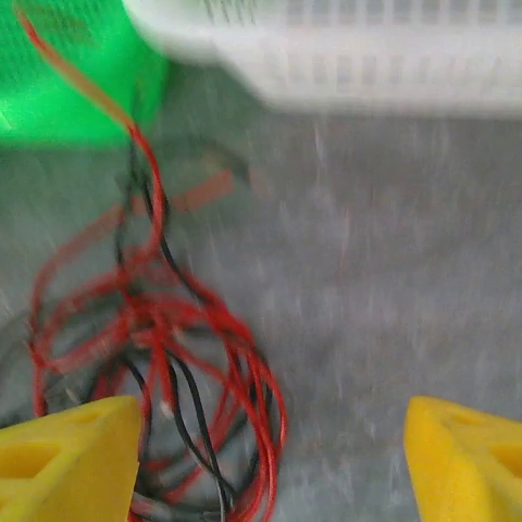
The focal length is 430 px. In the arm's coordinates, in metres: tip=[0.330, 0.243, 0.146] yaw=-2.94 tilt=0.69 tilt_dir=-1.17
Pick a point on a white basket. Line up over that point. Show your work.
White basket: at (497, 57)
Spot straight below the gripper: (314, 379)
Gap right in the image: about 0.067 m
Gap up in the image: about 0.102 m
Image right, in the arm's axes = (cos(yaw), sin(yaw)) = (cos(-2.94), sin(-2.94)) = (-0.980, -0.200)
Image up, in the arm's axes = (-sin(yaw), cos(yaw)) = (0.200, -0.980)
Move = gap right * image right + gap up * image up = 0.067 * (-0.980, -0.200) + 0.102 * (0.200, -0.980) = (-0.045, -0.113) m
Goal = tip + move = (0.330, 0.243) + (-0.045, -0.113) = (0.285, 0.130) m
Length of the move = sqrt((-0.045)^2 + (-0.113)^2) = 0.122 m
Lined up before the move (within 0.02 m)? 0.122 >= 0.02, so no
